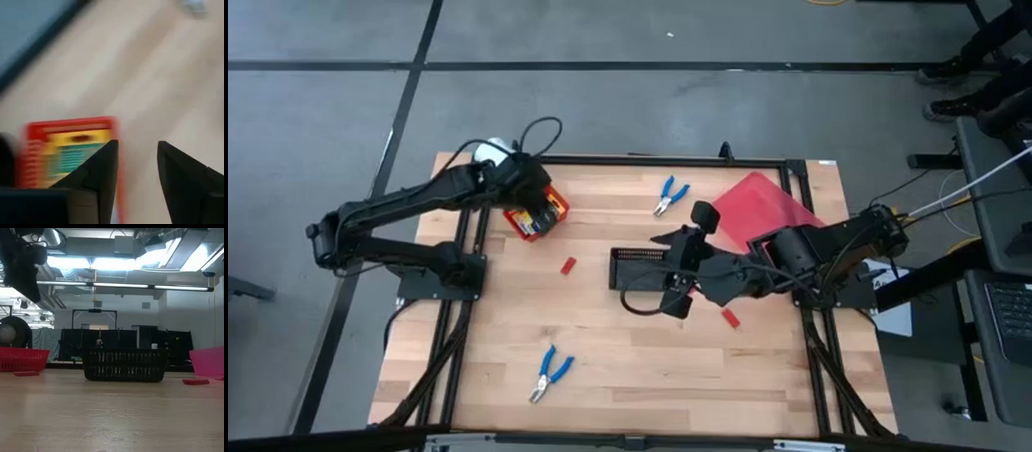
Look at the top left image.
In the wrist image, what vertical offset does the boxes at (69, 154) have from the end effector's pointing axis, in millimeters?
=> down 76
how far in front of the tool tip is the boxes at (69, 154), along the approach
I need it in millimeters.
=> 119
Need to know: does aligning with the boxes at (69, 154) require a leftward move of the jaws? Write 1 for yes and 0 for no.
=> 1
